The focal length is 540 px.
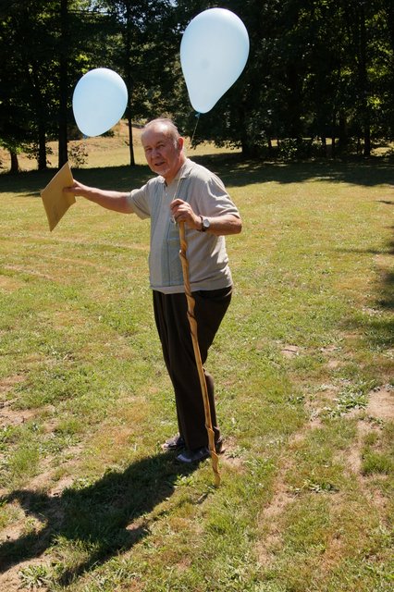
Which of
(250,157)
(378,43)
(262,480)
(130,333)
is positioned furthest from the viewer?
(250,157)

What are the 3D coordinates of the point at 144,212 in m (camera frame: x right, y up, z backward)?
(-0.33, 0.53, -3.41)

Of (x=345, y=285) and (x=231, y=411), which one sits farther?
(x=345, y=285)

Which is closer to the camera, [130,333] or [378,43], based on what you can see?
[130,333]

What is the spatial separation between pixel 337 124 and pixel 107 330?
2266cm

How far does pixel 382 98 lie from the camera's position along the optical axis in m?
22.2

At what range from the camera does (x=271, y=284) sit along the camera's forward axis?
704 centimetres

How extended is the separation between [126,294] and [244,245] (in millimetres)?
3050

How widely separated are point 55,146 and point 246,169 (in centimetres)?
1795

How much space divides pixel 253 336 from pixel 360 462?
2.21 meters

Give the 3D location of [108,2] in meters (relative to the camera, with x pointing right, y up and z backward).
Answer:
(-4.05, 13.47, -24.64)

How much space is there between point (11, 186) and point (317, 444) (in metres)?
19.8

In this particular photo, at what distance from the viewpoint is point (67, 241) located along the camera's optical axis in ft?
33.2

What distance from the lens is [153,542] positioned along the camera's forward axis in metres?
2.73

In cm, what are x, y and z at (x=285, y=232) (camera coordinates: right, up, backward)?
(166, 119, -1008)

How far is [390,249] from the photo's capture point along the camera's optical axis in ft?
28.0

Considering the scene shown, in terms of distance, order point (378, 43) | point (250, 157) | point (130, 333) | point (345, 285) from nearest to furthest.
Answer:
1. point (130, 333)
2. point (345, 285)
3. point (378, 43)
4. point (250, 157)

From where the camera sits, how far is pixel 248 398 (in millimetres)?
4148

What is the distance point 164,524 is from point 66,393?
182 cm

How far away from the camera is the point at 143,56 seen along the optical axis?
25297mm

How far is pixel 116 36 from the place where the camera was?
83.0 feet

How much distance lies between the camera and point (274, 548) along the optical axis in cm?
264

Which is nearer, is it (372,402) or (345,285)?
(372,402)
